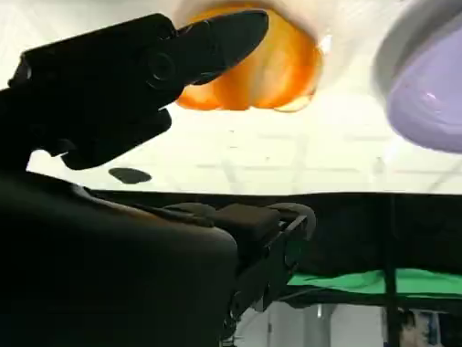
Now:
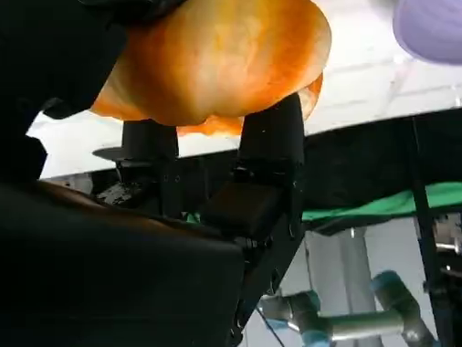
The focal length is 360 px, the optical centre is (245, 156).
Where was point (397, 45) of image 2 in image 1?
[387, 125]
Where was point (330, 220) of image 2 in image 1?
[301, 289]
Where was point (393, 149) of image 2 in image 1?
[372, 229]
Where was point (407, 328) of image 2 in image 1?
out of view
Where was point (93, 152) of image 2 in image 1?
[106, 170]
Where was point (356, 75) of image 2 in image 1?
[351, 145]
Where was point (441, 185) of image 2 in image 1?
[410, 271]
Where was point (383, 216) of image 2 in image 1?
[353, 295]
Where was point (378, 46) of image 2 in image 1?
[372, 123]
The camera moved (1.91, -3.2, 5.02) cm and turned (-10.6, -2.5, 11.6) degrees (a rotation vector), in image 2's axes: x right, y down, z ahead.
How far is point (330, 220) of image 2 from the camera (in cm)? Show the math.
In image 1: (301, 289)
Lens distortion: small
Corrected for the turn = (301, 289) rotated by (10.6, 2.5, -11.6) degrees = (332, 204)
Parallax in y = 204 - 220 = -16 px
Pixels from centre = 204 - 156 = 48 px
Depth = (focal length · move down - pixels from centre · move ahead) / parallax = (360 · (-3.2) - 48 · 5.02) / (-16) = (-1152 - 240.96) / (-16) = -1392.96 / (-16) = 87.1 cm
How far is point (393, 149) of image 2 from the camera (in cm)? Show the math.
In image 1: (372, 229)
Lens distortion: small
Corrected for the turn = (372, 229) rotated by (10.6, 2.5, -11.6) degrees = (394, 134)
Parallax in y = 134 - 149 = -15 px
Pixels from centre = 134 - 156 = -22 px
Depth = (focal length · move down - pixels from centre · move ahead) / parallax = (360 · (-3.2) - (-22) · 5.02) / (-15) = (-1152 - (-110.44)) / (-15) = -1041.56 / (-15) = 69.4 cm
